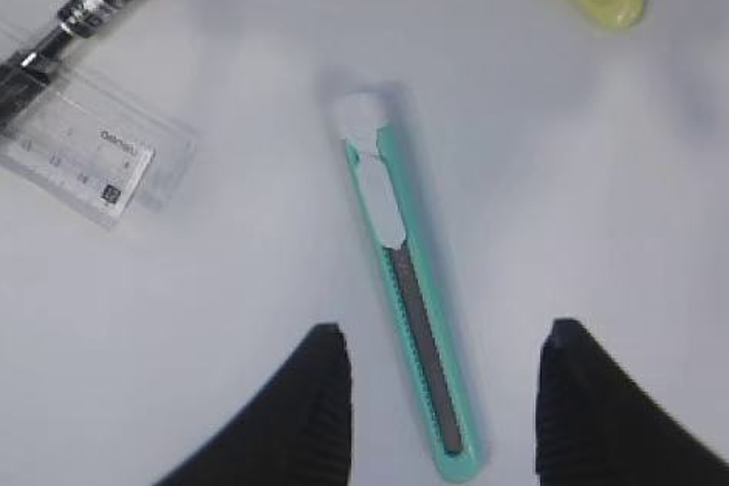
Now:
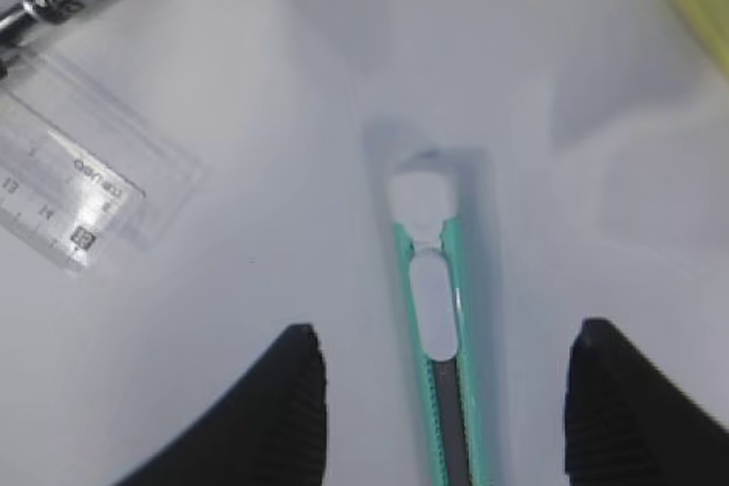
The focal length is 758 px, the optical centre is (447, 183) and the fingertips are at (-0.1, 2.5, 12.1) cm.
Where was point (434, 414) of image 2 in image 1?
[398, 300]
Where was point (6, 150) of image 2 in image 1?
[51, 135]
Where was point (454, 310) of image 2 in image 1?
[396, 201]
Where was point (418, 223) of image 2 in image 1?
[359, 136]
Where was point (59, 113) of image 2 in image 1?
[89, 106]
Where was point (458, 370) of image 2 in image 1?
[410, 256]
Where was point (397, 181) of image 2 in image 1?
[338, 107]
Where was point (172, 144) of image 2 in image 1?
[175, 121]
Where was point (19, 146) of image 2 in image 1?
[60, 130]
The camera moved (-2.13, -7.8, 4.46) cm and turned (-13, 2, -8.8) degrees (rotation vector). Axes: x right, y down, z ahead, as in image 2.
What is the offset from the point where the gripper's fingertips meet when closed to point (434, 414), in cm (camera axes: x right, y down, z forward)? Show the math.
Same point in image 1: (398, 300)
Lens distortion: small
With the camera's turn undone = (398, 300) rotated by (13, -2, 8.8) degrees = (368, 117)
Shift in y = 117 − 414 = -297 px
Pixels from centre = 117 − 183 = -66 px
Depth = (focal length × move down − pixels from centre × move ahead) / shift = (758 × (-7.8) − (-66) × 4.46) / (-297) = (-5912.4 − (-294.36)) / (-297) = -5618.04 / (-297) = 18.9 cm
Right of the camera = (x − centre x) × depth / focal length = (434 − 447) × 18.9 / 758 = -0.3 cm
Down from the camera = (y − centre y) × depth / focal length = (414 − 183) × 18.9 / 758 = 5.8 cm
Offset = (right, down, depth) − fingertips = (-0.3, 5.8, 18.9) − (-0.1, 2.5, 12.1) = (-0.2, 3.3, 6.8) cm
Is that point where the fingertips would close? no
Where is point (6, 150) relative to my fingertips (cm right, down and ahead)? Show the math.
Same point in image 1: (51, 135)
Lens distortion: small
With the camera's turn undone = (51, 135) rotated by (13, -2, 8.8) degrees = (22, -113)
Shift in y = -113 − 150 = -263 px
Pixels from centre = -113 − 183 = -296 px
Depth = (focal length × move down − pixels from centre × move ahead) / shift = (758 × (-7.8) − (-296) × 4.46) / (-263) = (-5912.4 − (-1320.16)) / (-263) = -4592.24 / (-263) = 17.5 cm
Right of the camera = (x − centre x) × depth / focal length = (6 − 447) × 17.5 / 758 = -10.2 cm
Down from the camera = (y − centre y) × depth / focal length = (150 − 183) × 17.5 / 758 = -0.8 cm
Offset = (right, down, depth) − fingertips = (-10.2, -0.8, 17.5) − (-0.1, 2.5, 12.1) = (-10.1, -3.3, 5.4) cm
Is that point where the fingertips would close? no
